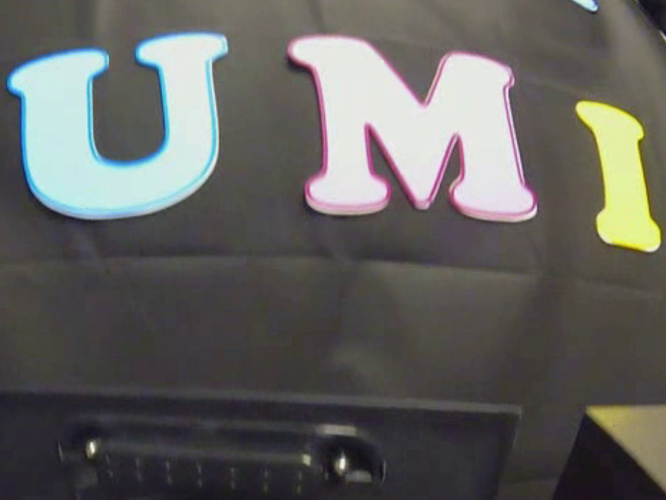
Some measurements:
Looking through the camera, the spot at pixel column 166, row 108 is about 59.6 centimetres away.
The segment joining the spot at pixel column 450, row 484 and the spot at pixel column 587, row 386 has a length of 59.8 centimetres.
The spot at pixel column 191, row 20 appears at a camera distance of 60.5 centimetres.
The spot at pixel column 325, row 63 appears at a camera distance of 63.7 centimetres.
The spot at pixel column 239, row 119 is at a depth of 61.4 centimetres.
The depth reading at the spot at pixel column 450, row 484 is 23.9 centimetres.
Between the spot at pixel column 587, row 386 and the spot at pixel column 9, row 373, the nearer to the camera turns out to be the spot at pixel column 9, row 373.
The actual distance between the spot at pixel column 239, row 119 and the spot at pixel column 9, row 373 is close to 53.6 centimetres.
